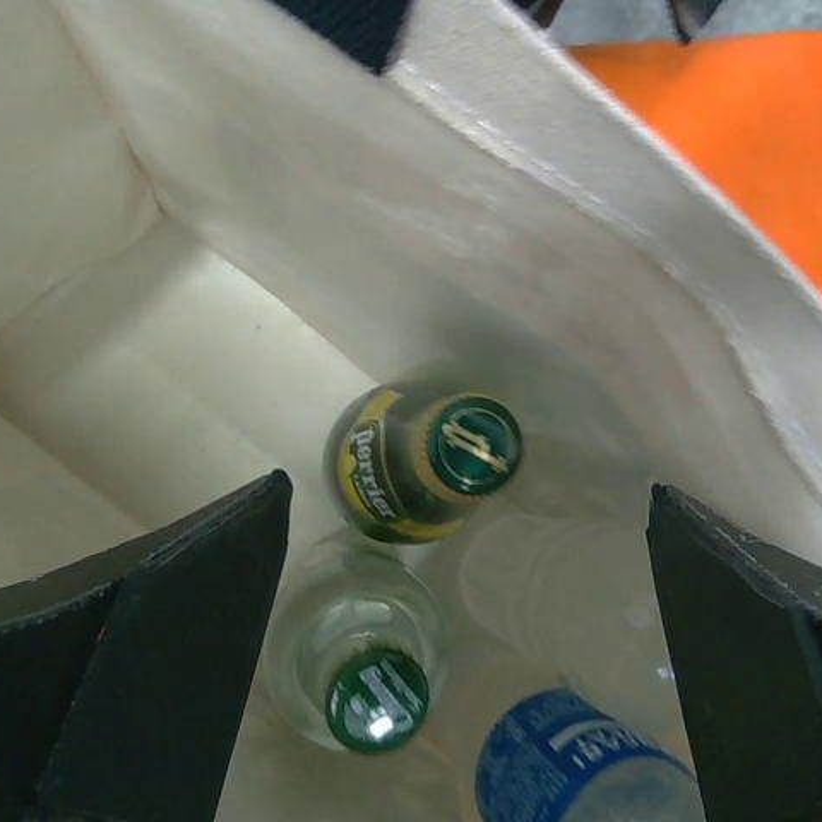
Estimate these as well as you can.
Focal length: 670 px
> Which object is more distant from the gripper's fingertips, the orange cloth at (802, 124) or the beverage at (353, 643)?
the orange cloth
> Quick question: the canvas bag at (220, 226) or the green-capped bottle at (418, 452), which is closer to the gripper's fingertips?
the green-capped bottle
